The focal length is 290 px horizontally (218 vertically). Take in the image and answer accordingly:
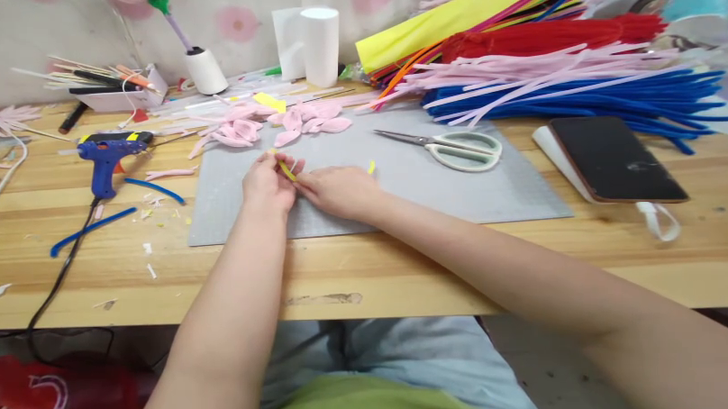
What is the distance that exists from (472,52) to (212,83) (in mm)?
424

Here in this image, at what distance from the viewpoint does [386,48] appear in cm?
50.6

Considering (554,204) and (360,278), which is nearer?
(360,278)

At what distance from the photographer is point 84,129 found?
42.7 cm

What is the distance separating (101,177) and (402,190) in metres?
0.425

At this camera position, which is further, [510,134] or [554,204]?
[510,134]

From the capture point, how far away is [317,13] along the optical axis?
1.355 feet

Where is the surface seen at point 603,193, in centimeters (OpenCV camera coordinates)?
(23.9, -2.0, 38.8)

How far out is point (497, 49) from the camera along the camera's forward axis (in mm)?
453

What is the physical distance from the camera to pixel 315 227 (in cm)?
35.3

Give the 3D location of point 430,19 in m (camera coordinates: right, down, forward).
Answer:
(0.106, -0.414, 0.501)

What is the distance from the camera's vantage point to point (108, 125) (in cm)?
44.8

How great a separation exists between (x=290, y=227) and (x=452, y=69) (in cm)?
37.2

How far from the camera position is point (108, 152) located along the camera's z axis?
31.4 centimetres

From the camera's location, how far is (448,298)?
13.00 inches

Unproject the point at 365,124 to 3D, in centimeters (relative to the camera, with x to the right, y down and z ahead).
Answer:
(-0.1, -17.0, 46.6)

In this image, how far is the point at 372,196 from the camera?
12.53 inches

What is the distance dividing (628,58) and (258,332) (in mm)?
688

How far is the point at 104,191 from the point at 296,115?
337mm

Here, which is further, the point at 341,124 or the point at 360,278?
the point at 341,124

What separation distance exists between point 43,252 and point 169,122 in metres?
0.335

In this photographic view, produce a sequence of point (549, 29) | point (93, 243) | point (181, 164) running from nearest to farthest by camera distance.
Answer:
point (93, 243)
point (181, 164)
point (549, 29)

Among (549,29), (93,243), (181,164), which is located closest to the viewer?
(93,243)
